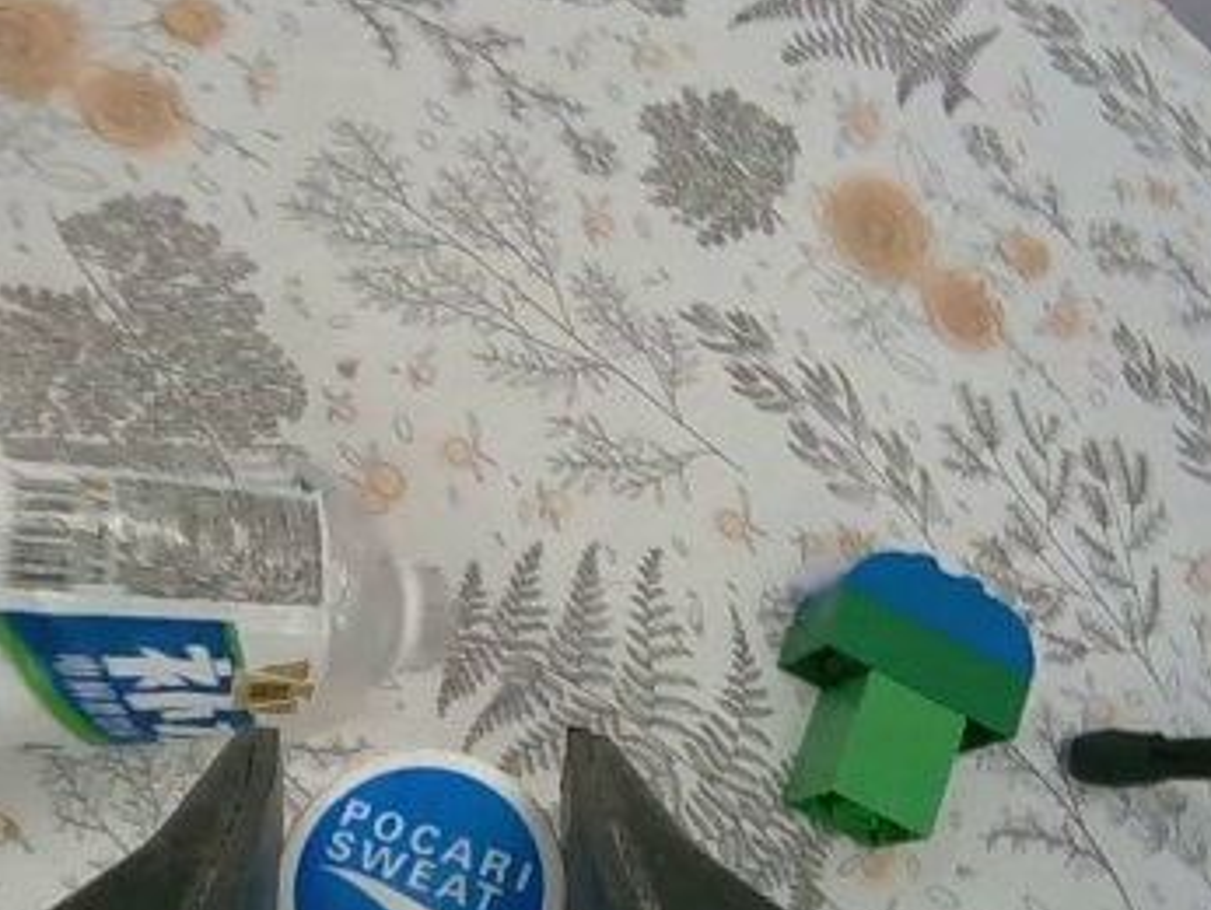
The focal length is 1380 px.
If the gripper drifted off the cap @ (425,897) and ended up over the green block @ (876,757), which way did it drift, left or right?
Right.

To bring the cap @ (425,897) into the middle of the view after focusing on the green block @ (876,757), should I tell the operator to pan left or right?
Left.

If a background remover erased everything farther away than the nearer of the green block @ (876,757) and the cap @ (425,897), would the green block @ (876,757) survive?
No.

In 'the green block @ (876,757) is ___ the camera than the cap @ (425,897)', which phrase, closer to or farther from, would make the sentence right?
Farther from.

